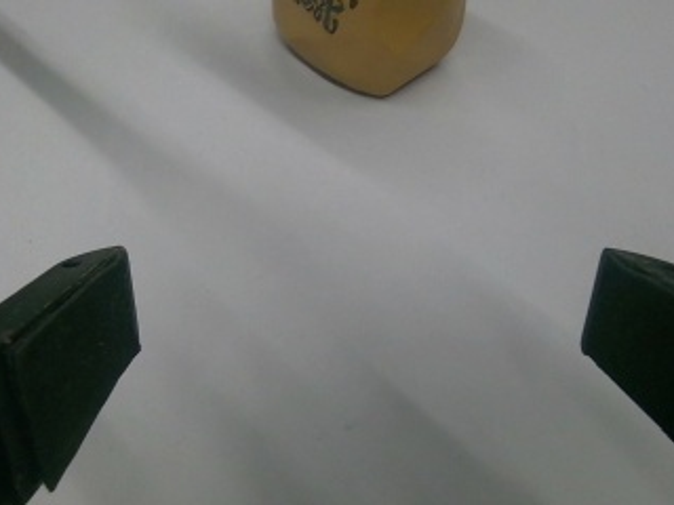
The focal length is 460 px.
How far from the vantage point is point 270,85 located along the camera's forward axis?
198mm

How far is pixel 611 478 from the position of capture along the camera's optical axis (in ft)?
0.401

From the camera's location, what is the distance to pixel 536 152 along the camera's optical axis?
0.616 feet

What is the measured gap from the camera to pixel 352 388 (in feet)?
0.424

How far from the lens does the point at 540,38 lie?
0.232m

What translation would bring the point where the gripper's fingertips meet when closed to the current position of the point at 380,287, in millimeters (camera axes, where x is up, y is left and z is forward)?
(-5, -9, 35)

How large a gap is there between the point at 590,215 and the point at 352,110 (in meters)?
0.101

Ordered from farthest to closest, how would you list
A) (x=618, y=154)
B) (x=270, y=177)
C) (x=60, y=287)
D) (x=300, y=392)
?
1. (x=618, y=154)
2. (x=270, y=177)
3. (x=300, y=392)
4. (x=60, y=287)

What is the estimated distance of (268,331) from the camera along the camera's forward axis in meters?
0.136

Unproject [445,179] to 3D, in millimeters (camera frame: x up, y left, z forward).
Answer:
(28, -41, 175)

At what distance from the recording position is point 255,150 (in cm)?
17.6

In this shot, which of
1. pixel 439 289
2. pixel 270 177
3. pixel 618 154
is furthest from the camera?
pixel 618 154

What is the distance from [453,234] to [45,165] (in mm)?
150

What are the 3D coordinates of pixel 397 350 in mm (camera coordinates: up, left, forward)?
(-29, -18, 137)

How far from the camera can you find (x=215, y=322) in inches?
5.37

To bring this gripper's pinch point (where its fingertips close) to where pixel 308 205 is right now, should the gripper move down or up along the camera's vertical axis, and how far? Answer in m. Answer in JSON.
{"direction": "up", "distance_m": 0.023}

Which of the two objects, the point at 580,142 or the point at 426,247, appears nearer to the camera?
the point at 426,247

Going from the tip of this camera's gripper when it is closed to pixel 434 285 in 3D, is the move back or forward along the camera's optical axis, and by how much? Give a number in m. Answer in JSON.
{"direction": "forward", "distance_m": 0.037}

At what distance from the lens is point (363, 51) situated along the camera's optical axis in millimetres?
177

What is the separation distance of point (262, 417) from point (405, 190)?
0.095 m

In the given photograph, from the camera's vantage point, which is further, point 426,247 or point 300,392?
point 426,247

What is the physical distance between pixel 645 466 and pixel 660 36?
0.223 meters

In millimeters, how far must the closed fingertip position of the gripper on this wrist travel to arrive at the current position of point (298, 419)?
43

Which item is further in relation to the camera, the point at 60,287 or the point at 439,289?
the point at 439,289

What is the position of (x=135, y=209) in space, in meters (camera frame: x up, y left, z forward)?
(0.015, 0.070, 0.156)

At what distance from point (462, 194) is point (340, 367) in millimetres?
81

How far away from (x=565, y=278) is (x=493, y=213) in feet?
0.107
